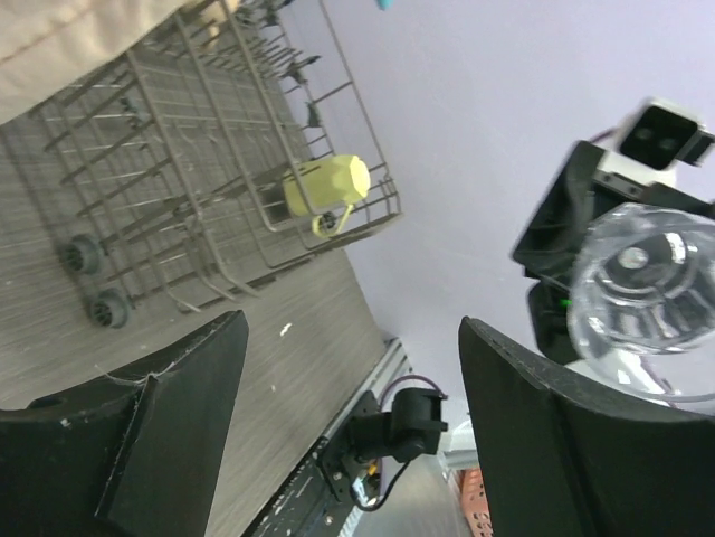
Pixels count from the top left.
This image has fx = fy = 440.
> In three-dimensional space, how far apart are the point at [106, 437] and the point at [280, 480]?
About 49.8 centimeters.
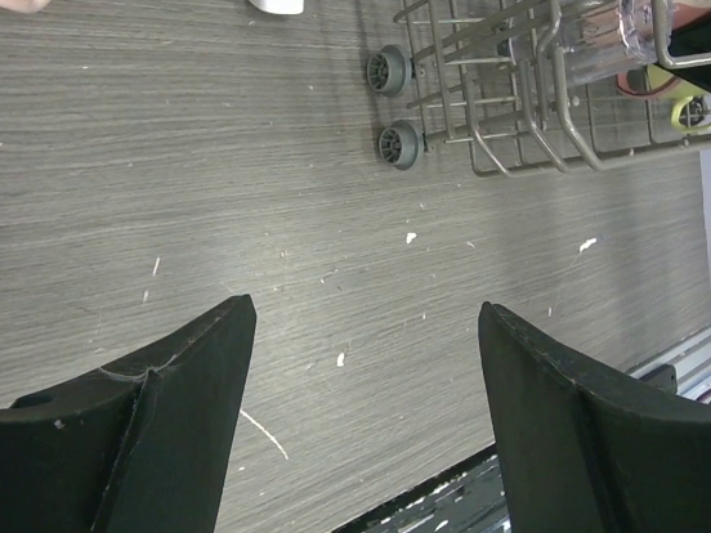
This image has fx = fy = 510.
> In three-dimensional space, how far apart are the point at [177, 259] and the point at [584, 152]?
About 22.9 centimeters.
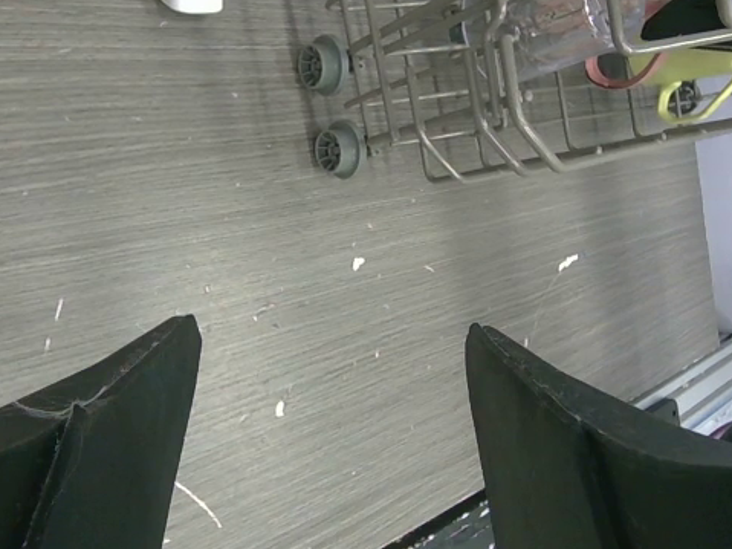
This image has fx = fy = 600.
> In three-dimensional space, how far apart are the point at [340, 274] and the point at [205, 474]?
About 14.4 centimeters.
